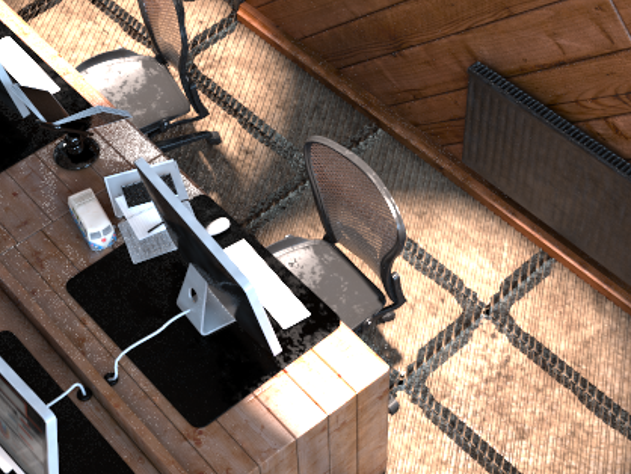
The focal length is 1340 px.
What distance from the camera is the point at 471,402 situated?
5.56 m

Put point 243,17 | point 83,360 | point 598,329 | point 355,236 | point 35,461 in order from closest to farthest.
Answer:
point 35,461
point 83,360
point 355,236
point 598,329
point 243,17

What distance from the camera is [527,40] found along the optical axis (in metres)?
5.35

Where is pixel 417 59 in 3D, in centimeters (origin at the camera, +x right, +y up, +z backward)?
(46, 80, -604)

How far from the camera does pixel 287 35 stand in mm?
6800

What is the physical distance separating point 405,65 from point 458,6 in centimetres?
62

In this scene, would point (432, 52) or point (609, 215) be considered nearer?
point (609, 215)

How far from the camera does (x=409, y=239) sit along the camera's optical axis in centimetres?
609

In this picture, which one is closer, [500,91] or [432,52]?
[500,91]

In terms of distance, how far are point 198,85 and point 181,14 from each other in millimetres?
1241

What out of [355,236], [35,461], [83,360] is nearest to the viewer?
[35,461]

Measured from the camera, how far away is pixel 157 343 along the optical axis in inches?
192

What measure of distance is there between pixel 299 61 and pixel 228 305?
239 centimetres

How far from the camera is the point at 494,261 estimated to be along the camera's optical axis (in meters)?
6.00

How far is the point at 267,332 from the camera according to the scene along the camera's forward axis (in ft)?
15.1

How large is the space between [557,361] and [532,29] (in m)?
1.40

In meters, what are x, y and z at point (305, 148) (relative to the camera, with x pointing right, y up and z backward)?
(-0.04, 0.34, -5.14)

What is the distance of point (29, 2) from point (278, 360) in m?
3.23

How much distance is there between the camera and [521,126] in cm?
556

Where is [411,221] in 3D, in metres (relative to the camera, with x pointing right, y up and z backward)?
(0.44, 0.07, -6.15)

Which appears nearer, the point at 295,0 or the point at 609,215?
the point at 609,215

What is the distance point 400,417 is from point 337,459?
0.61 meters

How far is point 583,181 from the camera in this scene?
17.9 feet
